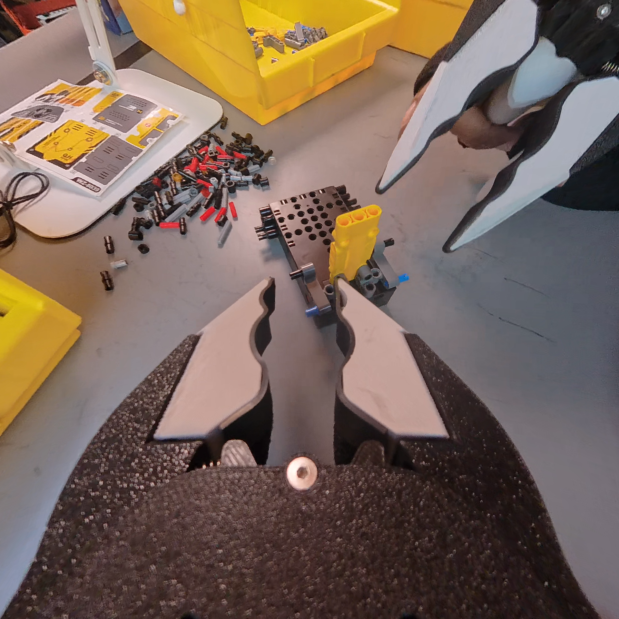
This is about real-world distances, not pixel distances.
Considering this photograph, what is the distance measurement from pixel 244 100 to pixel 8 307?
277mm

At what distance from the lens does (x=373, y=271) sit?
0.548ft

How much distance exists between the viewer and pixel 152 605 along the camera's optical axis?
37 millimetres

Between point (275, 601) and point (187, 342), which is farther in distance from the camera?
point (187, 342)

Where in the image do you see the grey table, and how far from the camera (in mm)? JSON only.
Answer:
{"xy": [469, 369], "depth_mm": 176}

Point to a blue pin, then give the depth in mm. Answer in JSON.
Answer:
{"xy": [312, 310], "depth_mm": 166}

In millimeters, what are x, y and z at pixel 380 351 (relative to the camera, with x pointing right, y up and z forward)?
(24, -14, 88)

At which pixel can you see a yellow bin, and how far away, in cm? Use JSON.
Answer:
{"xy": [301, 67], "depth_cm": 24.9}

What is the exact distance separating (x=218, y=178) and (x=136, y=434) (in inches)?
9.43

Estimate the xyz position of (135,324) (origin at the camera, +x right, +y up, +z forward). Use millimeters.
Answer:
(-125, -11, 187)

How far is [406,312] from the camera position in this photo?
0.635 ft

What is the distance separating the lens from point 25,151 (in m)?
0.240

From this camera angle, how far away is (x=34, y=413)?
0.161 m

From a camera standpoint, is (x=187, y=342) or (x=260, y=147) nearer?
(x=187, y=342)

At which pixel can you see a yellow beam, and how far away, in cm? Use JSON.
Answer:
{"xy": [351, 241], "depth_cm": 13.6}

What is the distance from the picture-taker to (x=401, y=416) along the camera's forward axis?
68 mm

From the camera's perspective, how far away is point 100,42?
255mm

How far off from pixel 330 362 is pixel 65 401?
6.71 inches

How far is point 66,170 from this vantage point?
0.234 m

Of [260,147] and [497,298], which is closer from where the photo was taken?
[497,298]

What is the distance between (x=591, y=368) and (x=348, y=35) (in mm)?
362
